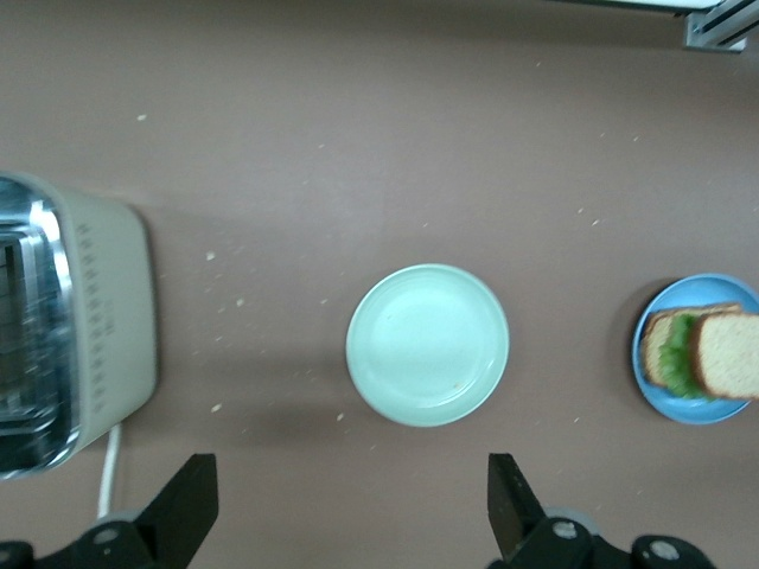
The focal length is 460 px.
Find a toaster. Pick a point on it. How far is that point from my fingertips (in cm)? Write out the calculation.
Where the fingertips would meet: at (354, 463), depth ≈ 16.4 cm
Toaster: at (77, 313), depth ≈ 37.3 cm
Ahead = object depth − fingertip depth = 37.3 − 16.4 = 20.9 cm
Right of the fingertips ≈ -24.0 cm
Down from the fingertips ≈ -4.3 cm
Distance = √(ahead² + right² + down²) = √(20.9² + (-24.0)² + (-4.3)²) = 32.1 cm
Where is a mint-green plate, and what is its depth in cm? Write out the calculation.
Pixel: (428, 332)
Edges: (368, 404), (486, 286)
Apparent size = √((486 − 368)² + (404 − 286)²) = 167 px
True size ≈ 20.3 cm
Depth = focal length × true size ÷ apparent size = 460 × 20.3 ÷ 167 = 55.9 cm
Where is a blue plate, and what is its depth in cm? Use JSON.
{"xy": [700, 289], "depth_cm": 60.4}
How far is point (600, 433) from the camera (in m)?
0.611
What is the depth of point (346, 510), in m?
0.581
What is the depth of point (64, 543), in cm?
54.7
